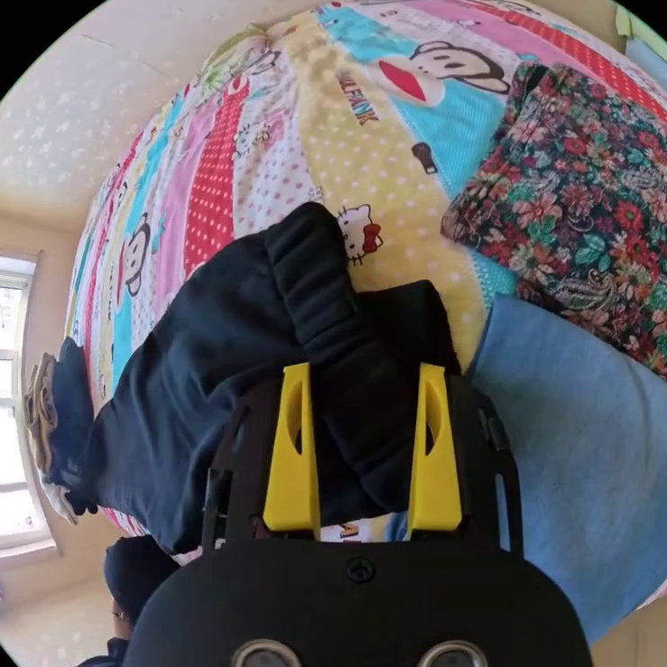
the surface at 510,326 distance from the surface at 176,272:
38.4 centimetres
excess range of the surface at 176,272 relative to the surface at 233,228:
5.2 centimetres
estimated depth of the surface at 497,199:
13.6 centimetres
the surface at 170,236 vs the surface at 189,269 closest:
The surface at 189,269
Euclidean the surface at 233,228–the surface at 437,277:
22.4 centimetres
the surface at 510,326 depth:
12.5 centimetres
